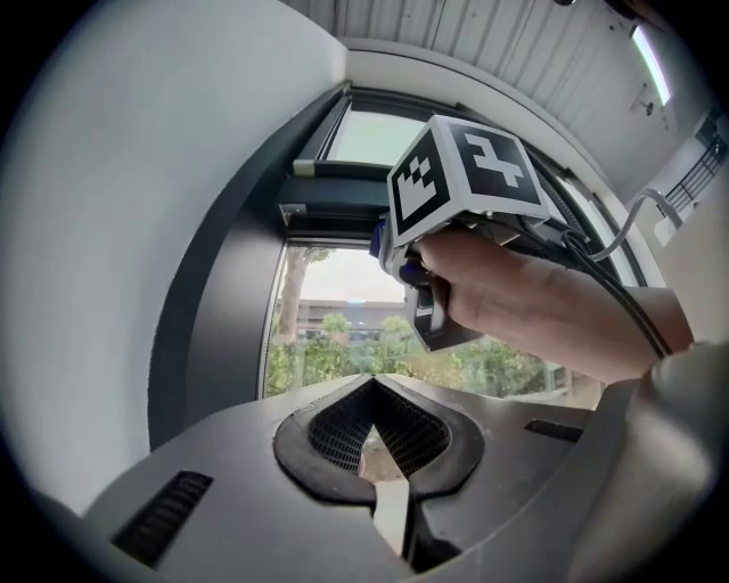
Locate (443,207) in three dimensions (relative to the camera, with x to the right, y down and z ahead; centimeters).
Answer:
(3.5, -3.9, 7.1)

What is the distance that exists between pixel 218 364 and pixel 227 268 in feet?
0.28

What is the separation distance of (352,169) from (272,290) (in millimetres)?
215

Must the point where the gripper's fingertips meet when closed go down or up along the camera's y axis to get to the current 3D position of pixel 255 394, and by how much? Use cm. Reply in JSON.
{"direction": "down", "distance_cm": 7.3}

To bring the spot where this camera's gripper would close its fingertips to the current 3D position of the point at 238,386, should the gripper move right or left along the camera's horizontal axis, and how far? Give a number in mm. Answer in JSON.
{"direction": "left", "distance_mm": 142}

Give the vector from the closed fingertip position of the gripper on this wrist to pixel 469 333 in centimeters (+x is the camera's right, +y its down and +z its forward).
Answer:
(7.5, -1.9, 1.8)

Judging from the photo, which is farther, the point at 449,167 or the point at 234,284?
the point at 234,284

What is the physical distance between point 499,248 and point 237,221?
0.21m

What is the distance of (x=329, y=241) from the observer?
0.28m

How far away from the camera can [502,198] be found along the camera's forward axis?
0.197ft

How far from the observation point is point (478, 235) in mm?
98

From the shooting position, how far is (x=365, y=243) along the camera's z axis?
0.28m

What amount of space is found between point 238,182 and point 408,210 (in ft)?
0.63

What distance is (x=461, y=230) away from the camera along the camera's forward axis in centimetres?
10.3

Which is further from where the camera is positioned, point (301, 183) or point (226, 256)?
point (301, 183)

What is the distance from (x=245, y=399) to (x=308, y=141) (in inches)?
16.00

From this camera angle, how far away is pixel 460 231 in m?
0.10

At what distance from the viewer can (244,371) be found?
0.503ft

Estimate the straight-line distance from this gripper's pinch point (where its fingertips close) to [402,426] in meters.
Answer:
0.04

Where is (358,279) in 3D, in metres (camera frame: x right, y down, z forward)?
(-0.018, -0.020, 0.291)

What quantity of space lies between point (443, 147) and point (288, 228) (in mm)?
253

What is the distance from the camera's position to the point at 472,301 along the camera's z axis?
0.346ft

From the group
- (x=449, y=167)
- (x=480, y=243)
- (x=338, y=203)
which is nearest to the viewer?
(x=449, y=167)

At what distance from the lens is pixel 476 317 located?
0.345ft

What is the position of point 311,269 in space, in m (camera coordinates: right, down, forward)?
(-0.095, -0.037, 0.278)

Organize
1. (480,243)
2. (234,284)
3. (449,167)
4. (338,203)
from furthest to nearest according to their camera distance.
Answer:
(338,203) > (234,284) > (480,243) > (449,167)

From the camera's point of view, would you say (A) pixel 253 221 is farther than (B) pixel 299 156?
No
